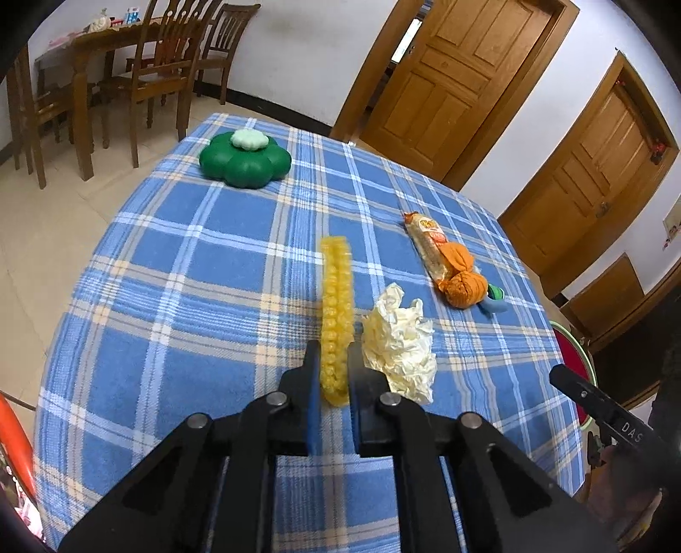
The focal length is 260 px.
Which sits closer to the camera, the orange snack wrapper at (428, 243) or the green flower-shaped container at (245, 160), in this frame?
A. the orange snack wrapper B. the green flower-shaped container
B.
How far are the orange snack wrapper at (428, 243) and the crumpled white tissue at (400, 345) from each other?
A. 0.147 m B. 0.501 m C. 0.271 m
A.
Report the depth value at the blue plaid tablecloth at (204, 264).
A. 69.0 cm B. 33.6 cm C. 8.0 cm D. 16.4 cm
D.
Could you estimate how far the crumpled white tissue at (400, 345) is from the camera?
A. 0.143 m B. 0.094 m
A.
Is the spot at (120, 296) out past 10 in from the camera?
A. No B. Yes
A.
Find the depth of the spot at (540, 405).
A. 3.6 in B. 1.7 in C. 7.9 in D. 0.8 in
C.
